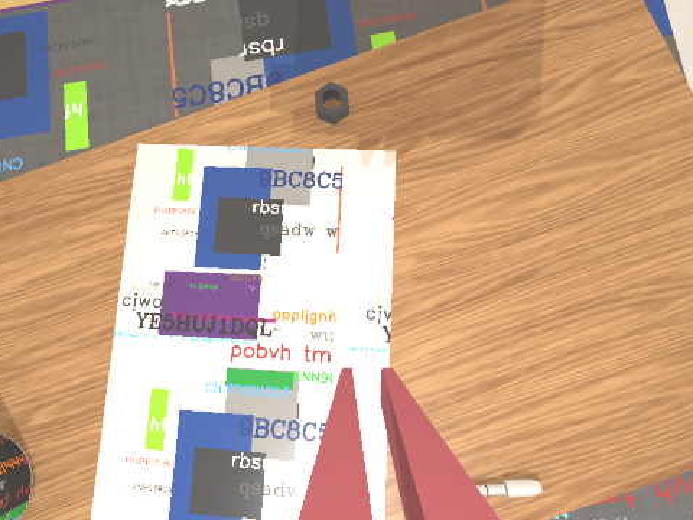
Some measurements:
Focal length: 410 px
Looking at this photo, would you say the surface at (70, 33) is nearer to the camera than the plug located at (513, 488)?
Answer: no
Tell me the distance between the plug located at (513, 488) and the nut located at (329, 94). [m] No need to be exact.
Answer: 0.31 metres
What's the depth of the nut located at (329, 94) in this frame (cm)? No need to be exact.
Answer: 32 centimetres
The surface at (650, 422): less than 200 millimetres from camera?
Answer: no
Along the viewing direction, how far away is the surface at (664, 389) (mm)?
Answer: 296 millimetres
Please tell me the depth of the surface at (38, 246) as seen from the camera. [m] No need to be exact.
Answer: 0.31 metres
